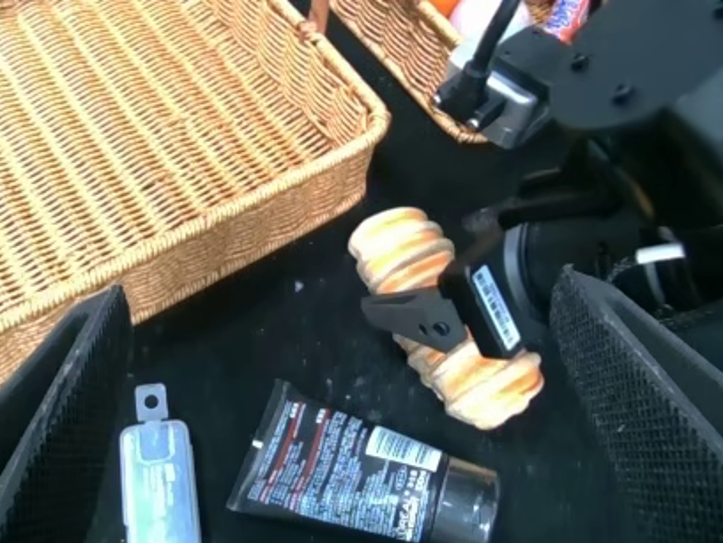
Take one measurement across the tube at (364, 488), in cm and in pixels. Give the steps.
Physical size ~ 12.8 cm
Opposite edges: (251, 443), (488, 537)
Size in pixels = sqrt((488 - 251)**2 + (537 - 443)**2) = 255 px
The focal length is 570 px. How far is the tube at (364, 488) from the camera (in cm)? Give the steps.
Distance = focal length * physical size / size in pixels = 570 * 12.8 / 255 = 28.6 cm
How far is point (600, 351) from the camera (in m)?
0.102
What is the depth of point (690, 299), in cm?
20.3
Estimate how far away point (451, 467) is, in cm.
27.8
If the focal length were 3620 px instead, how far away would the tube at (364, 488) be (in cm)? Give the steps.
Distance = focal length * physical size / size in pixels = 3620 * 12.8 / 255 = 181.7 cm
